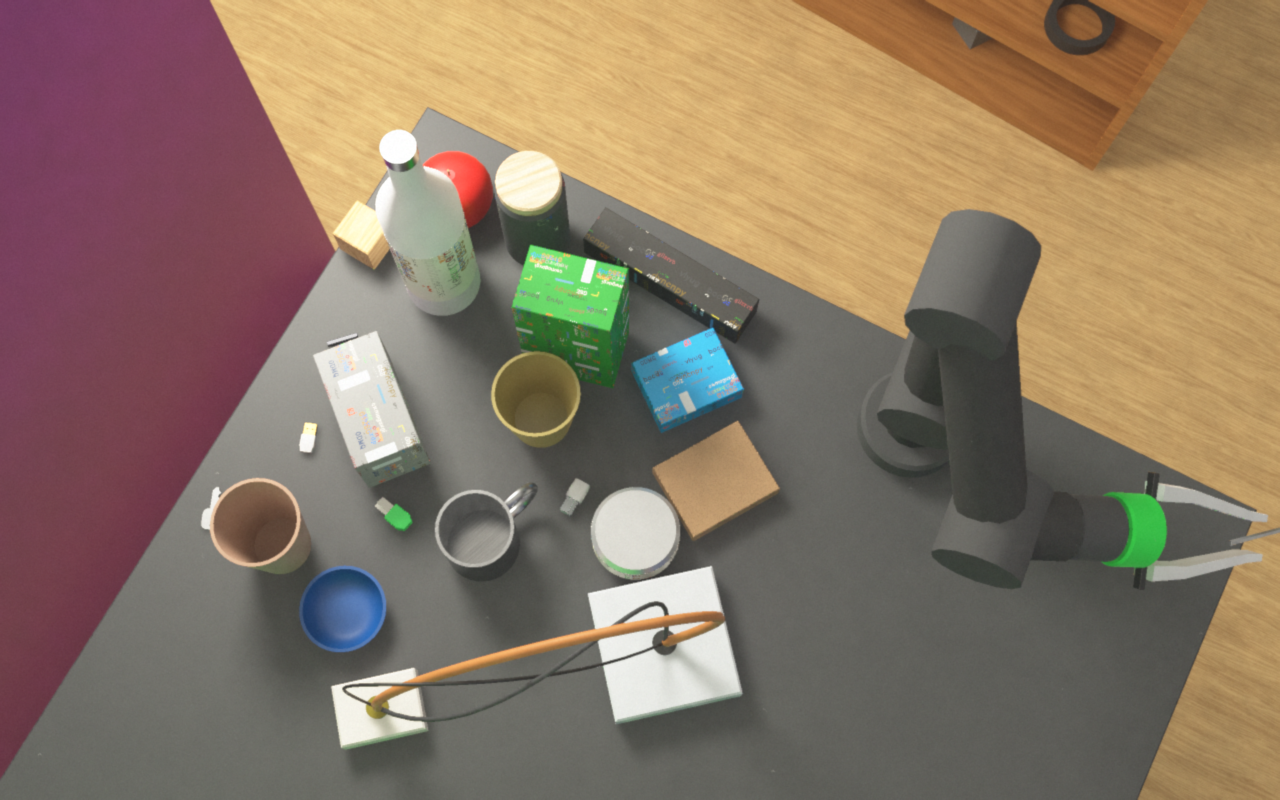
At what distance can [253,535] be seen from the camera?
1.42 meters

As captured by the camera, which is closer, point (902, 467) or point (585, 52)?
point (902, 467)

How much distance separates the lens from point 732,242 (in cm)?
236.2

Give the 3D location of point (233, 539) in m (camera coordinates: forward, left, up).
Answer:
(1.369, 0.379, -0.130)

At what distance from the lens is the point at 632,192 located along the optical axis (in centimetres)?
238.7

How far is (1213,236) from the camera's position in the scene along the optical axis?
7.768 feet

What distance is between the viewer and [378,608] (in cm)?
139.9

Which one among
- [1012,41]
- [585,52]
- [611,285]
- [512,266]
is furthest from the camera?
[585,52]

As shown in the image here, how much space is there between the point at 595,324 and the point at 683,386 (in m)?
0.16

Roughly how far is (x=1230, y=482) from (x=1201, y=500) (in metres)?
1.02

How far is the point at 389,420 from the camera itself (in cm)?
138.4

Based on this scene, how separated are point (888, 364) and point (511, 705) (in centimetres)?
50.3

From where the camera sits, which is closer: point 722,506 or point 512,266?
point 722,506

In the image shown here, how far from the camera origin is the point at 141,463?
202.3 centimetres

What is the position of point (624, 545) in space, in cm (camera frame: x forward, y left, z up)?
(139.2, 1.5, -13.8)

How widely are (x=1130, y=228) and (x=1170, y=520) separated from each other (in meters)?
1.05

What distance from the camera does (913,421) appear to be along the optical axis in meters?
1.31
